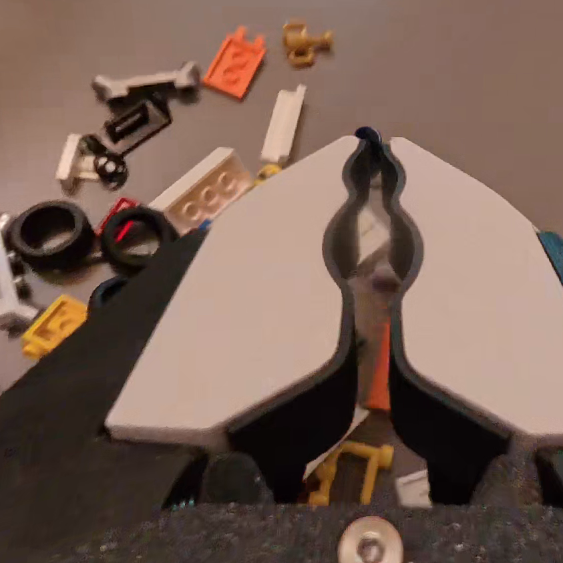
**Question:** For the log: distance between the spot at (379, 1) and the spot at (5, 130)?
[A] 73.7 cm
[B] 26.8 cm
[C] 16.2 cm
[D] 44.5 cm
**Answer:** C

**Question:** For the log: distance between the spot at (280, 443) and the spot at (559, 384)?
[A] 6.4 cm
[B] 3.6 cm
**Answer:** B

**Question:** For the log: distance between the spot at (93, 308) and the spot at (21, 149)?
[A] 6.6 cm
[B] 10.9 cm
**Answer:** A

